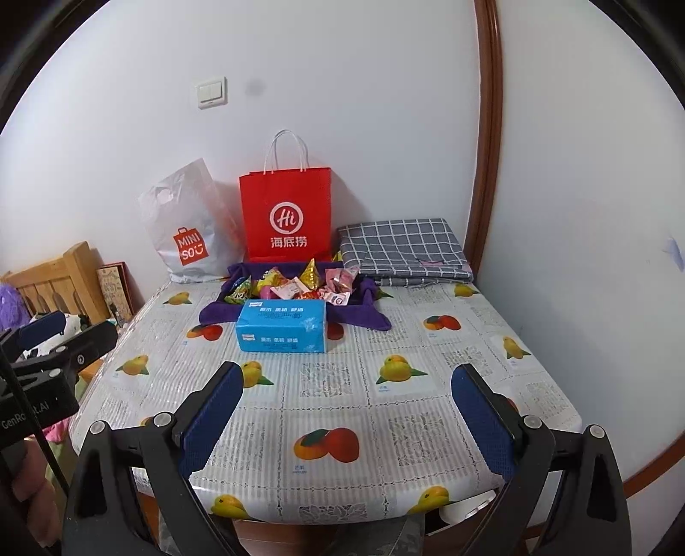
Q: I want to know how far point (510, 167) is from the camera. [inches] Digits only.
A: 23.1
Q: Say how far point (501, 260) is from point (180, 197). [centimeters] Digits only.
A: 89.9
